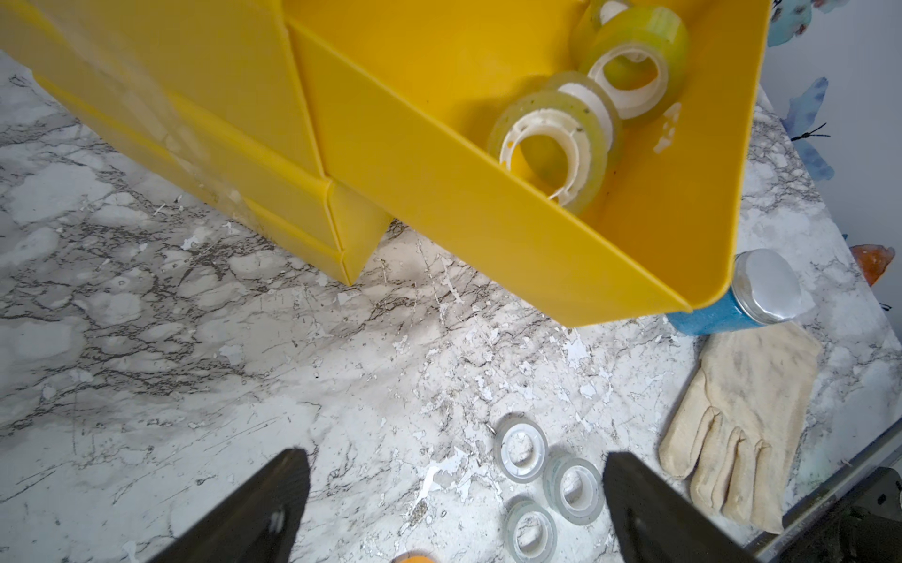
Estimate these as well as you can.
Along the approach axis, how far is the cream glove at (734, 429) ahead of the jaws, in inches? roughly 6.2 inches
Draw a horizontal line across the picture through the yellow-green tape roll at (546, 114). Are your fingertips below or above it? below
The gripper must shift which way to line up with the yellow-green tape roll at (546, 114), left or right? right
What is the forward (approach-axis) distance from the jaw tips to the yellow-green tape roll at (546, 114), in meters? roughly 0.077 meters
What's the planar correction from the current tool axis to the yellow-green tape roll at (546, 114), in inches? right: 1.4 inches; up: 3.5 inches
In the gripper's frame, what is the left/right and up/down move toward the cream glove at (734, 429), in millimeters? right: 278 millimeters; down: 171 millimeters
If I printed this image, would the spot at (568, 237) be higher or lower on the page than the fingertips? higher
